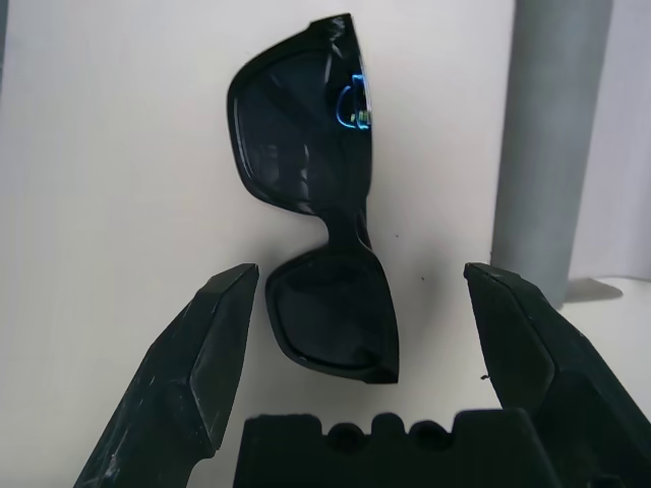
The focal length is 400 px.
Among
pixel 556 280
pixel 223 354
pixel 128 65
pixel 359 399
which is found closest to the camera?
pixel 223 354

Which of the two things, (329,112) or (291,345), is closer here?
(329,112)

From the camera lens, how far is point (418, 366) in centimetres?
19.8

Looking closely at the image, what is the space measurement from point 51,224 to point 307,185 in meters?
0.096

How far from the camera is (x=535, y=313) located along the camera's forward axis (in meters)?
0.091

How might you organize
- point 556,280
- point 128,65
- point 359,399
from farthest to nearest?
point 359,399, point 556,280, point 128,65

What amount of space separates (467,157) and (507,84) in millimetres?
32

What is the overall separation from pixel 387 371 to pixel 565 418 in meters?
0.100

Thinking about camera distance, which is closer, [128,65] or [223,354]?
[223,354]

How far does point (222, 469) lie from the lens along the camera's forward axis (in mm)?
194

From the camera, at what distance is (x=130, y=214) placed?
0.501ft

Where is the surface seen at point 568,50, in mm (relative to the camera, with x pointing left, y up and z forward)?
(-90, 69, 144)

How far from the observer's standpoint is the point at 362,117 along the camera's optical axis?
0.149m

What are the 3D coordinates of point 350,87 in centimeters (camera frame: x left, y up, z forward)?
(-1.1, 5.6, 14.6)

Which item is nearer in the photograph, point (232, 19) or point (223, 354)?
point (223, 354)

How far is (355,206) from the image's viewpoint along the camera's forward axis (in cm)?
15.7

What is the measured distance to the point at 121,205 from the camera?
151mm

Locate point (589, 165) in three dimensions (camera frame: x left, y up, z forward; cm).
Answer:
(-12.2, 3.5, 18.1)

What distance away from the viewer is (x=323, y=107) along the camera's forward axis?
146 millimetres

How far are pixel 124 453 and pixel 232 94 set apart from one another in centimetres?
12.0

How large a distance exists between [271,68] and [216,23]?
2.4 centimetres

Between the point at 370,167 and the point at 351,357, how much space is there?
3.20 inches

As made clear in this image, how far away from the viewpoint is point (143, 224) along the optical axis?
15.5 cm
